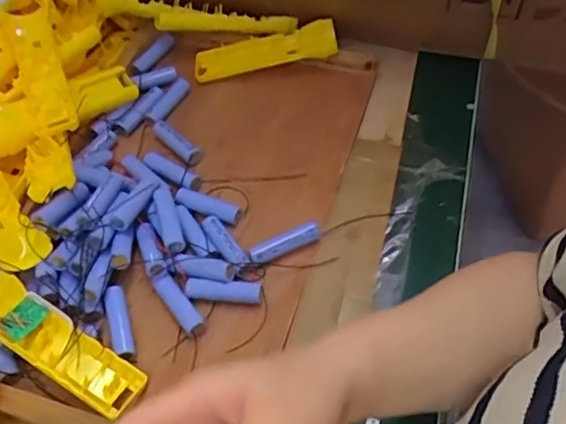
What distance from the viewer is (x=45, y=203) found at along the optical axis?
516 millimetres

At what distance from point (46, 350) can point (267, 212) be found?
234mm

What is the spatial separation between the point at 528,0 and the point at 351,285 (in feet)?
1.096

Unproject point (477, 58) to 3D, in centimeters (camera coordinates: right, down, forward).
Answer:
(23.3, -18.5, 70.9)

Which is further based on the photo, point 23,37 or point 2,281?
point 23,37

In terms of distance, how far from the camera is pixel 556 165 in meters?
1.252

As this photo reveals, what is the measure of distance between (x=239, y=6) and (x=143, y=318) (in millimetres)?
393

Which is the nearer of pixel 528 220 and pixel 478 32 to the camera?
pixel 478 32

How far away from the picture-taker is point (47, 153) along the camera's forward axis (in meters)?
0.556

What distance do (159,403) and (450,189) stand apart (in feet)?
1.361

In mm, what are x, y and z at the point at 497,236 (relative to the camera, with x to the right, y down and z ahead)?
(523, 60, 1436)

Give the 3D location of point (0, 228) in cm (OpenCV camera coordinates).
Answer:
(-25.1, 1.4, 52.4)

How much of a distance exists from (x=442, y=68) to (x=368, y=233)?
288 mm

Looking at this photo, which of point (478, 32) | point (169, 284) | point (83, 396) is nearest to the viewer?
point (83, 396)

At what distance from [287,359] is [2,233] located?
0.332 metres

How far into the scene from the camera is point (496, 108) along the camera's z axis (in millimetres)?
1089

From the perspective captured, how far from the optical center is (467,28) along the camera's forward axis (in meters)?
0.646

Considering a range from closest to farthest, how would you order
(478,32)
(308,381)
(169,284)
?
(308,381) < (169,284) < (478,32)

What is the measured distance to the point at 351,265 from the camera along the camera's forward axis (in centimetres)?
54.5

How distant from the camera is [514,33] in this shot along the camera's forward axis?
0.630 m

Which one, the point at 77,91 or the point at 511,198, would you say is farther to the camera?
the point at 511,198

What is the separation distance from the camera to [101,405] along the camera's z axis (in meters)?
0.463

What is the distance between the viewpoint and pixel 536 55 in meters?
0.648
